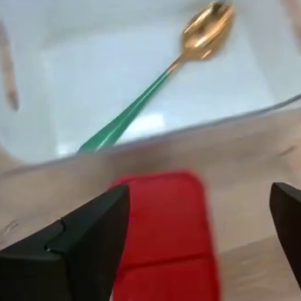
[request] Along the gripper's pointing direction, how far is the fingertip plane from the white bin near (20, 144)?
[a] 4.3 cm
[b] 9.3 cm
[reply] a
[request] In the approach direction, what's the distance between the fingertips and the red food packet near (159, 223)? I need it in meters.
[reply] 0.008 m
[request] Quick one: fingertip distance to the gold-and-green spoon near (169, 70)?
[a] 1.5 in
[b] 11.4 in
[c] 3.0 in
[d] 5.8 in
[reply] d
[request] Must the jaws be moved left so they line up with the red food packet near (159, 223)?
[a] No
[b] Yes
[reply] b
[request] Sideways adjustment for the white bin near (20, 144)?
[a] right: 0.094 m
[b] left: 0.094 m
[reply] b
